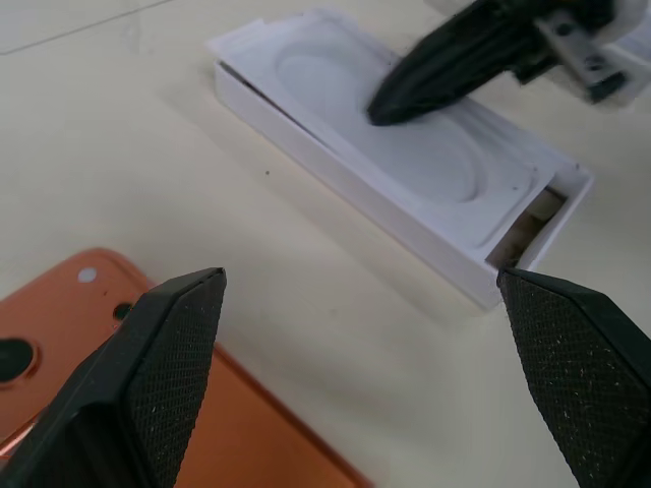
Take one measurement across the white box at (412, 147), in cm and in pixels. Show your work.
Actual span: about 19.6 cm
Opposite edges: (249, 25), (546, 247)
Span in the image = sqrt((546 - 249)^2 + (247 - 25)^2) = 371 px
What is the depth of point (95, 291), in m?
0.143
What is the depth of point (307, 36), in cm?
23.4
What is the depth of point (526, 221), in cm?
19.8
